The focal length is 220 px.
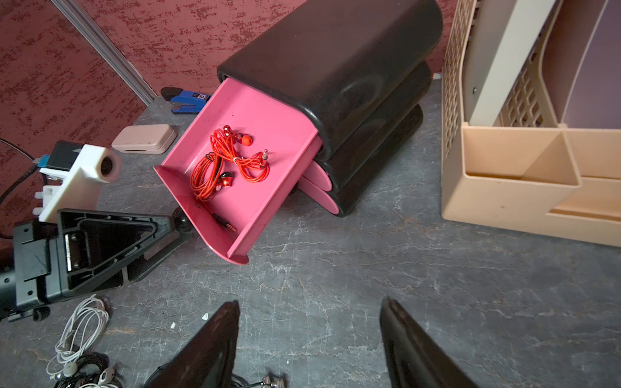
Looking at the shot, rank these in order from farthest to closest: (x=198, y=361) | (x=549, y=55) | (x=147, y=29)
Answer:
(x=147, y=29)
(x=549, y=55)
(x=198, y=361)

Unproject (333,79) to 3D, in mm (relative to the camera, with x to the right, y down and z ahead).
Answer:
(24, -90, 191)

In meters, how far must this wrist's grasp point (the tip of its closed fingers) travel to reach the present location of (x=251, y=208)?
0.15

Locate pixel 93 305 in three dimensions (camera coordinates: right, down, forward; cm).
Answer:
(-33.7, 17.1, 34.4)

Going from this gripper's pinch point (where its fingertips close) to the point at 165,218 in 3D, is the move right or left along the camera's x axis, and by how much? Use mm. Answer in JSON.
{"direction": "left", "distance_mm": 134}

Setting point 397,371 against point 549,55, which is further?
point 549,55

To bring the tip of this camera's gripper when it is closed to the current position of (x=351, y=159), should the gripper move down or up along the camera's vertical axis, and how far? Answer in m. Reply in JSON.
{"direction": "up", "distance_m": 0.082}

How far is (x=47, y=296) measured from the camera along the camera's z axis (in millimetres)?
165

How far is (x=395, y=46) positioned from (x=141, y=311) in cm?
45.8

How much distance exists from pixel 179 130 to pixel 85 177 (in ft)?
1.25

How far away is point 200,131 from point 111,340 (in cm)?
30.4

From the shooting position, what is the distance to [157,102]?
0.68m

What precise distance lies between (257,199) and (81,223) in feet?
0.48

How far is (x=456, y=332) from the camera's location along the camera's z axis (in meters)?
0.22

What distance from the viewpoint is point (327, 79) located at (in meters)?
0.19

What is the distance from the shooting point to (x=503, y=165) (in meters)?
0.26

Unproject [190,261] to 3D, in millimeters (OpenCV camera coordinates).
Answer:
(-184, 106, 345)

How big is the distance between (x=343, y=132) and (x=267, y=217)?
9.9cm

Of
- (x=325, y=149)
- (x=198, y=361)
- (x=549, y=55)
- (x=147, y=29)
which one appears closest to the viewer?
(x=198, y=361)

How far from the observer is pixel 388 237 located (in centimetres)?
29.0

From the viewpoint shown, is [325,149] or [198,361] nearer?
[198,361]

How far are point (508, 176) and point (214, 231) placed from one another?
34.9cm

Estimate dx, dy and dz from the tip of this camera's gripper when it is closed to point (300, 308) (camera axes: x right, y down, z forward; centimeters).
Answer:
(-0.8, 8.7, 17.6)

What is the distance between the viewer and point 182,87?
26.67 inches

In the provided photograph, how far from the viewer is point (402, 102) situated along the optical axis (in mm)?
263

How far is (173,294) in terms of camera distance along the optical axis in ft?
1.06

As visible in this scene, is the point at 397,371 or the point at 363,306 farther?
the point at 363,306
